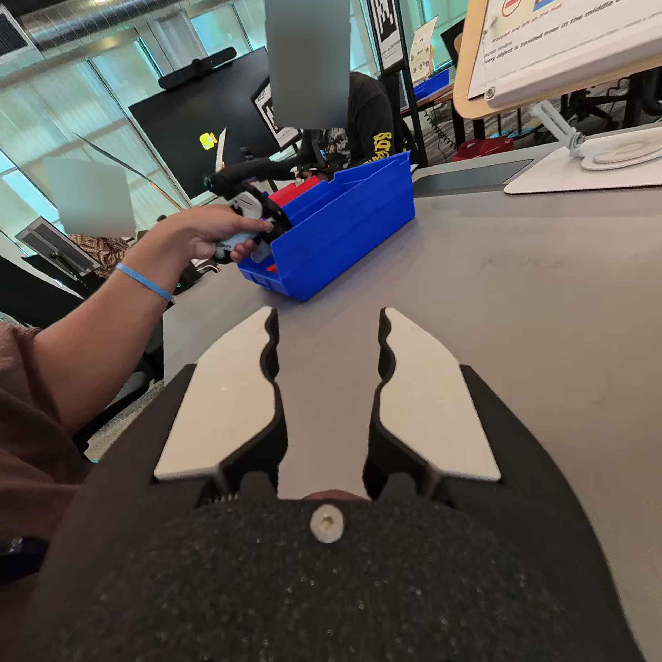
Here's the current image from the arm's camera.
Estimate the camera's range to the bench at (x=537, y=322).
Along the camera's viewing axis, the bench at (x=537, y=322) is 22.2 cm out.

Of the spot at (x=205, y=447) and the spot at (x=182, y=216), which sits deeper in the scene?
Comparing the spot at (x=182, y=216) and the spot at (x=205, y=447), the more distant object is the spot at (x=182, y=216).

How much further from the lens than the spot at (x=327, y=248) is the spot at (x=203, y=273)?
Relative to the spot at (x=327, y=248), the spot at (x=203, y=273) is further back by 59.1 cm.

